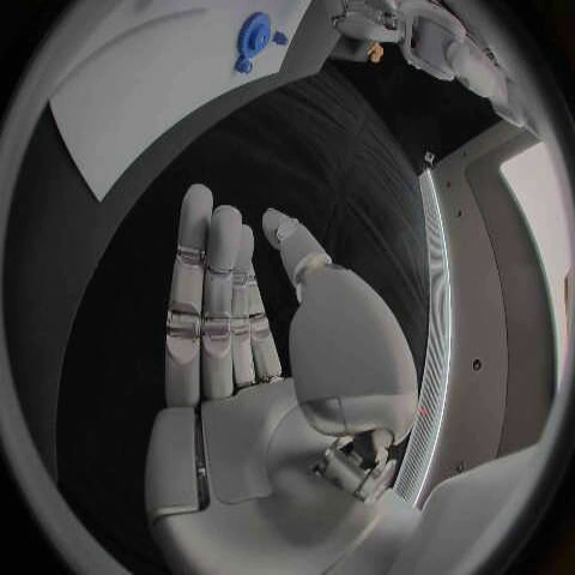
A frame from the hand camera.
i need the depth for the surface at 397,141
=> About 159.3 centimetres
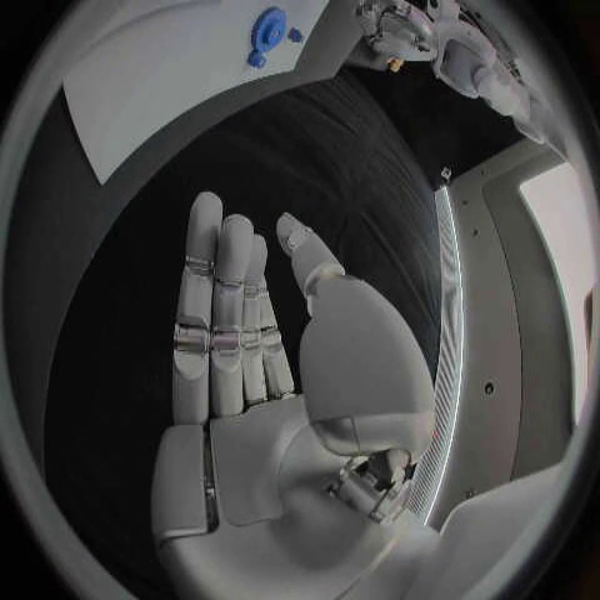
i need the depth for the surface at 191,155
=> About 19.0 centimetres
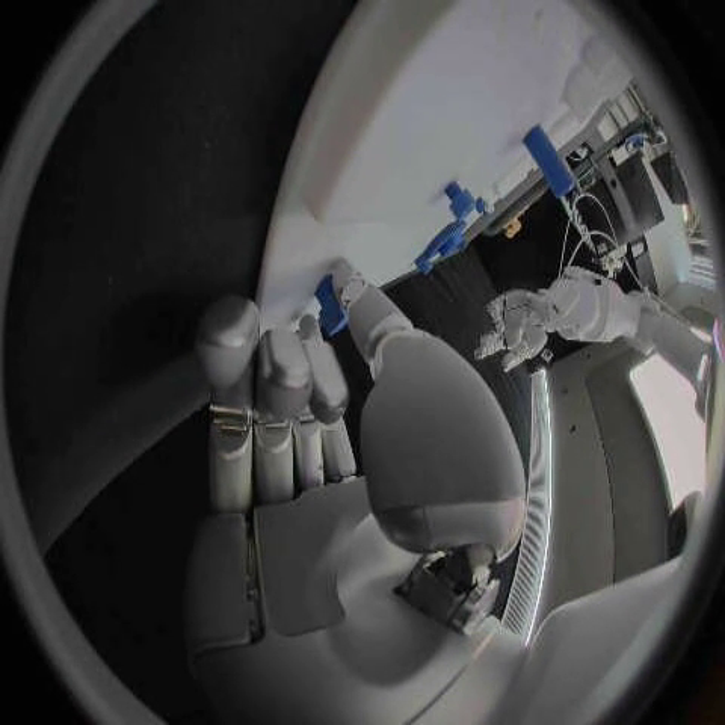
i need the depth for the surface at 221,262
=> About 6.0 centimetres
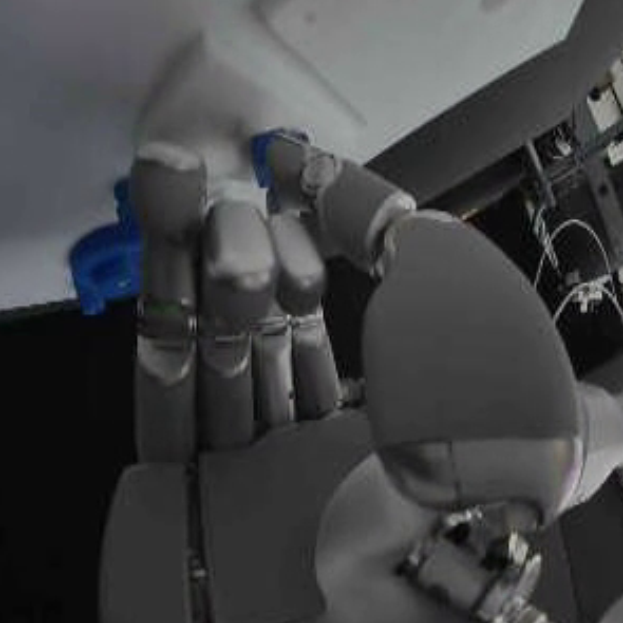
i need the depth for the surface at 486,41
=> About 9.8 centimetres
